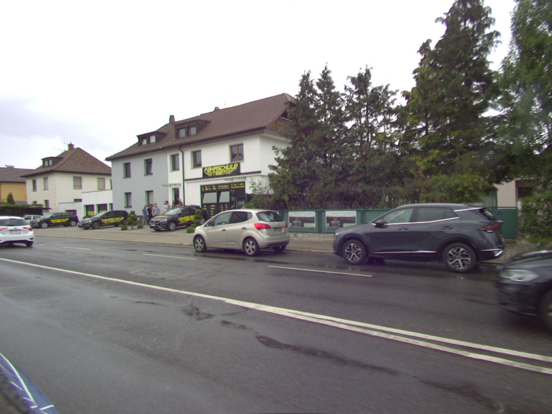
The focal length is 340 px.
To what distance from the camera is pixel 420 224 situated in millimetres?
8420

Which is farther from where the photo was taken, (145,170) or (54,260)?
(145,170)

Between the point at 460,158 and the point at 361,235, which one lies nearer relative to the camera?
the point at 361,235

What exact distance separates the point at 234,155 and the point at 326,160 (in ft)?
39.2

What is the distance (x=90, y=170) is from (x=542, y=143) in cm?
4938

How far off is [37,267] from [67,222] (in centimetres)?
3115

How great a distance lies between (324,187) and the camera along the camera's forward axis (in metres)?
14.8

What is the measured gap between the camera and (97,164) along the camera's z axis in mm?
48769

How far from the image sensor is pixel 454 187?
37.6ft

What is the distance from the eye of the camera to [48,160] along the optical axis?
47124mm

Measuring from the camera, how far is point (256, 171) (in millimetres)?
24303

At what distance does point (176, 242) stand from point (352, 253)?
1058 cm

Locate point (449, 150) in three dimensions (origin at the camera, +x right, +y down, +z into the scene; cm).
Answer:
(675, -213, 1309)

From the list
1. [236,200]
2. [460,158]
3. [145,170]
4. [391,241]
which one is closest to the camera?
[391,241]

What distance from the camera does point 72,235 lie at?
81.3ft

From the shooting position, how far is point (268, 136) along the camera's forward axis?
24.9 metres

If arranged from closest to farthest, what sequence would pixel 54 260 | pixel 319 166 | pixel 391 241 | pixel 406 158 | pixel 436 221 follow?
pixel 436 221 < pixel 391 241 < pixel 54 260 < pixel 406 158 < pixel 319 166

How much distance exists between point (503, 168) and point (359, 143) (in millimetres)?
6585

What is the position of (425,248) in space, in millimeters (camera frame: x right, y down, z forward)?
(3714, 1011, 8393)

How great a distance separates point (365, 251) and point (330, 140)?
8666 millimetres

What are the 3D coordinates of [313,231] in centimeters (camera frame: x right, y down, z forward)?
(165, 105, 1500)

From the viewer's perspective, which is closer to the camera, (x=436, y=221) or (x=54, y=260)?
(x=436, y=221)

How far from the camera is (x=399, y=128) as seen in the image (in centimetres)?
1464
